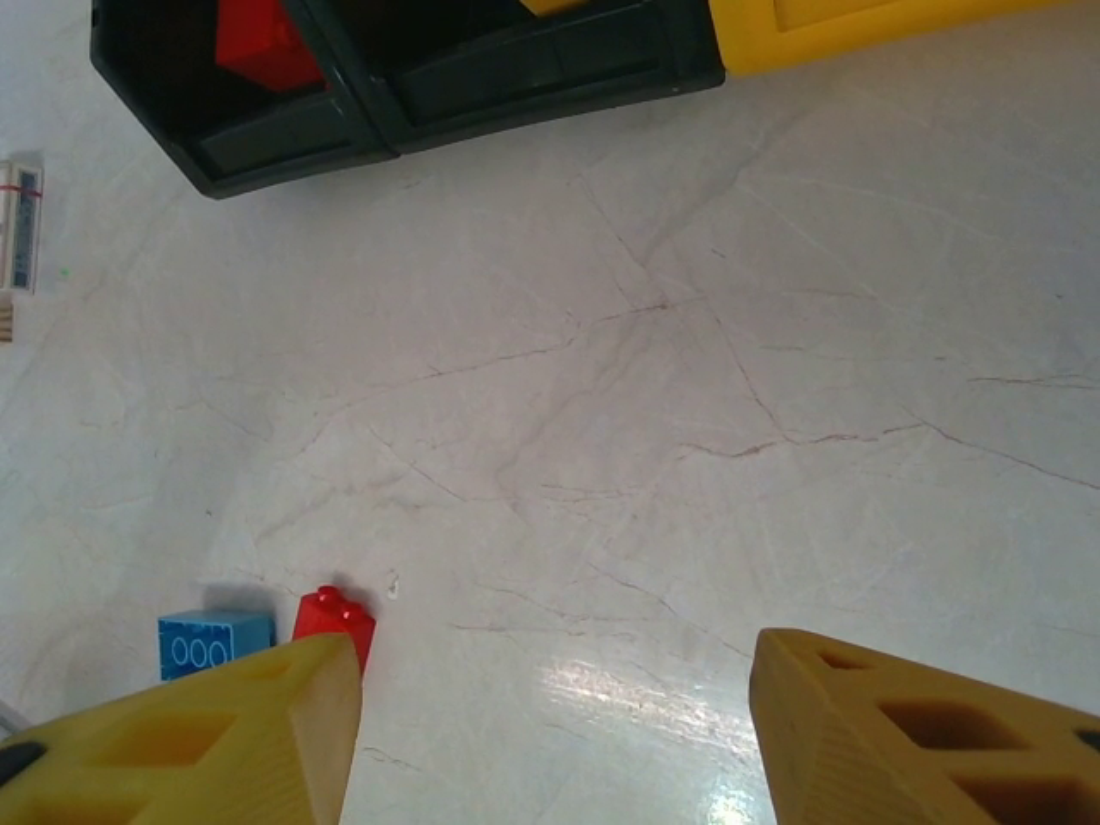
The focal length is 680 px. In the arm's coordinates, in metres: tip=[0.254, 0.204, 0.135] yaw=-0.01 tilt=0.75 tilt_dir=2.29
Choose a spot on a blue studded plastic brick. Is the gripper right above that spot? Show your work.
Blue studded plastic brick: at (200, 640)
Spot straight below the gripper: (773, 558)
Gap right in the image: about -0.261 m
Gap up in the image: about -0.053 m
Image right, in the arm's axes = (cos(yaw), sin(yaw)) = (cos(-0.01), sin(-0.01)) = (1.000, -0.010)
Image up, in the arm's axes = (-sin(yaw), cos(yaw)) = (0.010, 1.000)
Move = gap right * image right + gap up * image up = -0.261 * (1.000, -0.010) + (-0.053) * (0.010, 1.000) = (-0.262, -0.050) m
New position = tip + move = (0.254, 0.204) + (-0.262, -0.050) = (-0.008, 0.154) m
Length of the move = sqrt((-0.262)^2 + (-0.050)^2) = 0.267 m
Lined up (within 0.02 m)? 0.267 >= 0.02, so no
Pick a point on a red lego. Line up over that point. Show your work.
Red lego: at (327, 611)
Spot straight below the gripper: (773, 558)
Gap right in the image: about -0.180 m
Gap up in the image: about -0.032 m
Image right, in the arm's axes = (cos(yaw), sin(yaw)) = (cos(-0.01), sin(-0.01)) = (1.000, -0.010)
Image up, in the arm's axes = (-sin(yaw), cos(yaw)) = (0.010, 1.000)
Move = gap right * image right + gap up * image up = -0.180 * (1.000, -0.010) + (-0.032) * (0.010, 1.000) = (-0.180, -0.030) m
New position = tip + move = (0.254, 0.204) + (-0.180, -0.030) = (0.074, 0.174) m
Length of the move = sqrt((-0.180)^2 + (-0.030)^2) = 0.182 m
Lined up already (within 0.02 m)? 0.182 >= 0.02, so no
